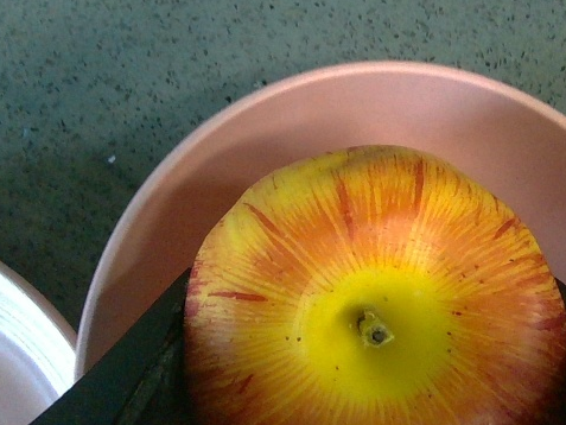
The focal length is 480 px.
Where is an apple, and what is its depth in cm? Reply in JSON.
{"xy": [374, 305], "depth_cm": 7.2}
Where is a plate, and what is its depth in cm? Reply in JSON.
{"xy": [1, 343], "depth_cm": 13.6}
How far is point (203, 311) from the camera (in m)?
0.07
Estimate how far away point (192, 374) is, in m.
0.07
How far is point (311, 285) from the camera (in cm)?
7.1
